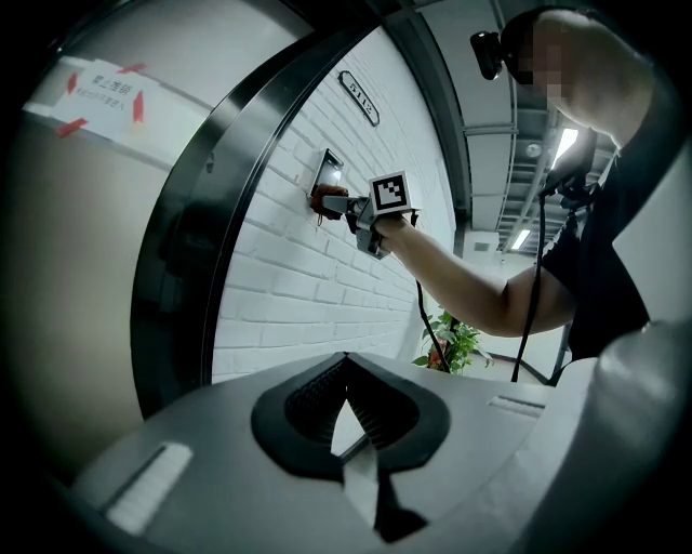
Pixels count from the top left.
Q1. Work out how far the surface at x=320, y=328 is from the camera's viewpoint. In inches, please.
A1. 18.8 inches

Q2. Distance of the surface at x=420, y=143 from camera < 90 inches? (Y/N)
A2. Y

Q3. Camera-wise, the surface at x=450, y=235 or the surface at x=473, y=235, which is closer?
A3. the surface at x=450, y=235

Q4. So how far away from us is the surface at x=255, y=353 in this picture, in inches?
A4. 12.8 inches

